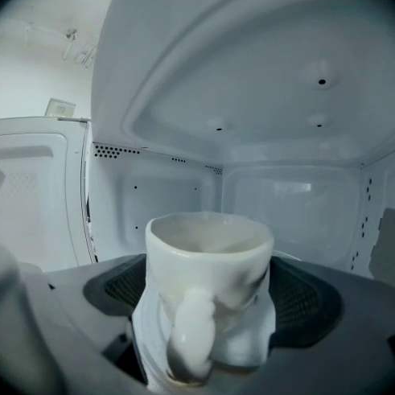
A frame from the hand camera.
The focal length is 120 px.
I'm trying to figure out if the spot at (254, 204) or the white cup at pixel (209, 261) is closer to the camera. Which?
white cup at pixel (209, 261)

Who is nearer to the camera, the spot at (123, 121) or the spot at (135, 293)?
spot at (135, 293)

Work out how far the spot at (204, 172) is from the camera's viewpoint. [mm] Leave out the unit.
269

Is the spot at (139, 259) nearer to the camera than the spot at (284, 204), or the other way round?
spot at (139, 259)

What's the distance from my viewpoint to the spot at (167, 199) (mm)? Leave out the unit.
224

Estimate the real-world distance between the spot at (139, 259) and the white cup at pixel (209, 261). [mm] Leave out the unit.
53

